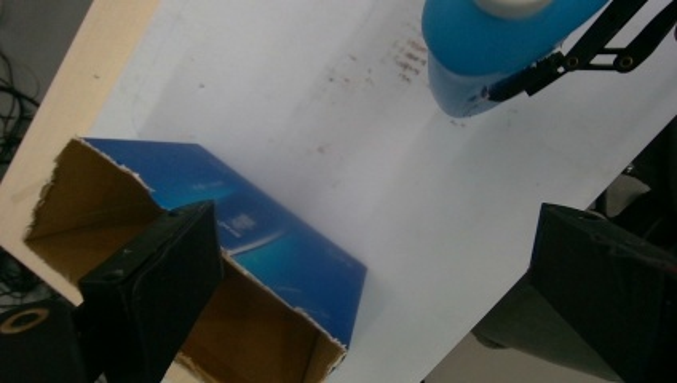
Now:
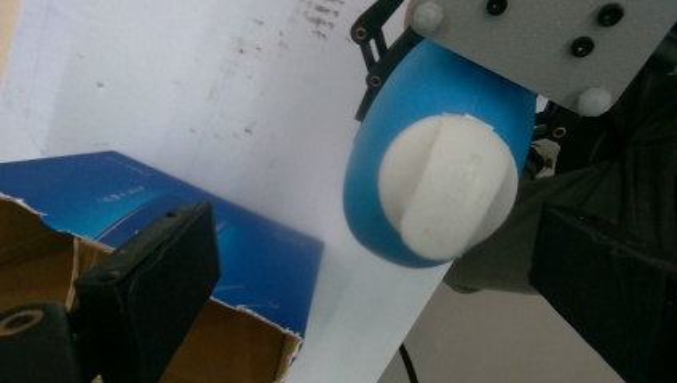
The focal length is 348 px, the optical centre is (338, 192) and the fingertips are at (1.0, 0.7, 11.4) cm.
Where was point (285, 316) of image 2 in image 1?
[333, 327]
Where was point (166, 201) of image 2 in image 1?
[237, 199]
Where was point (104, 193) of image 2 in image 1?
[194, 182]
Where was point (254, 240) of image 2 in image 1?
[309, 251]
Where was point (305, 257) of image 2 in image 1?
[350, 277]
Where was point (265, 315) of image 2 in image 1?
[318, 321]
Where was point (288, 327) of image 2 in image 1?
[336, 338]
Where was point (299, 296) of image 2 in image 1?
[345, 311]
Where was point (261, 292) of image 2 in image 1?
[315, 300]
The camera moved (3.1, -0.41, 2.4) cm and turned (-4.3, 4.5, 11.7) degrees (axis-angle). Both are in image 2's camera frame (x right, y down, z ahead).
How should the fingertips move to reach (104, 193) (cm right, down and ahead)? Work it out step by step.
In image 1: (194, 182)
Lens distortion: small
With the camera's turn undone = (194, 182) rotated by (4.3, -4.5, -11.7) degrees = (159, 189)
Disparity in x = 159 - 104 = 55 px
Pixels from centre = 159 - 338 = -179 px
Depth = (focal length * move right - pixels from centre * move ahead) / disparity = (348 * 3.1 - (-179) * 2.4) / 55 = (1078.8 - (-429.6)) / 55 = 1508.4 / 55 = 27.4 cm
Right of the camera: about -18.6 cm
Down from the camera: about 0.1 cm
Offset = (right, down, depth) - fingertips = (-18.6, 0.1, 27.4) - (1.0, 0.7, 11.4) = (-19.6, -0.6, 16.0) cm
Between the fingers? no
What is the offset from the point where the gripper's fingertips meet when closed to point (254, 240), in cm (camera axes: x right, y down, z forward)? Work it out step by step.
In image 1: (309, 251)
Lens distortion: small
With the camera's turn undone = (309, 251) rotated by (4.3, -4.5, -11.7) degrees = (292, 232)
Disparity in x = 292 - 254 = 38 px
Pixels from centre = 292 - 338 = -46 px
Depth = (focal length * move right - pixels from centre * move ahead) / disparity = (348 * 3.1 - (-46) * 2.4) / 38 = (1078.8 - (-110.4)) / 38 = 1189.2 / 38 = 31.3 cm
Right of the camera = (x - centre x) * depth / focal length = (254 - 338) * 31.3 / 348 = -7.6 cm
Down from the camera = (y - centre y) * depth / focal length = (240 - 192) * 31.3 / 348 = 4.3 cm
Offset = (right, down, depth) - fingertips = (-7.6, 4.3, 31.3) - (1.0, 0.7, 11.4) = (-8.6, 3.6, 19.9) cm
Between the fingers? no
